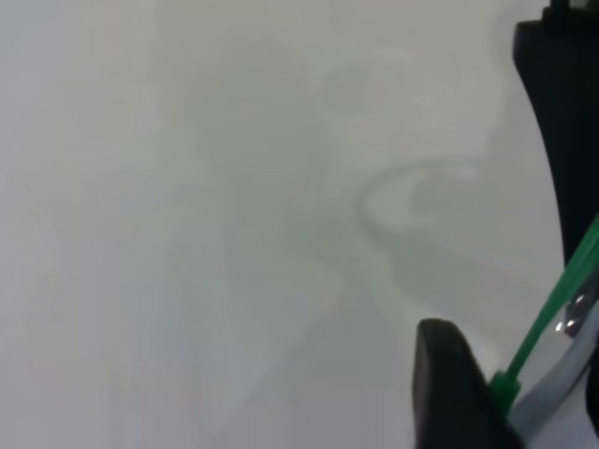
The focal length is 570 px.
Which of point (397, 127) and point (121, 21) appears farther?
point (121, 21)

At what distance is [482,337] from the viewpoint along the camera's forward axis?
277 millimetres

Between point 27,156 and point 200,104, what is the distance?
13.1 cm

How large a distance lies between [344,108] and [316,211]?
0.225ft

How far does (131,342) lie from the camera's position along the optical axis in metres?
0.329

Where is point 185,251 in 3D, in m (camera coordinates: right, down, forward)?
(-0.071, 0.012, 0.341)

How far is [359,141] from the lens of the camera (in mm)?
336

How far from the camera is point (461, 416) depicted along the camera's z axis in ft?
0.292

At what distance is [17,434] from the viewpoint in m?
0.328

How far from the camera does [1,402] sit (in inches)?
13.44

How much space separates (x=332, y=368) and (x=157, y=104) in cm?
21.7

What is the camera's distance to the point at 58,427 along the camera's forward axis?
0.324 meters

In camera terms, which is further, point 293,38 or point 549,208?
point 293,38

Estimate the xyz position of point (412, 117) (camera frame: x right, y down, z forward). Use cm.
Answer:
(6.2, -6.6, 33.3)

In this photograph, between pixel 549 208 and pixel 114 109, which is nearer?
pixel 549 208

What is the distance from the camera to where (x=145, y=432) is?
30.7cm

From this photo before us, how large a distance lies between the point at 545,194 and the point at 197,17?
0.878 feet

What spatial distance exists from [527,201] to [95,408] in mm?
258

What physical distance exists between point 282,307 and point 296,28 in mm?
192

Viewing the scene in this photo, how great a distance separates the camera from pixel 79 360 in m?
0.335

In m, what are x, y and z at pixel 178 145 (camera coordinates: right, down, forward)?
(-0.082, -0.056, 0.371)
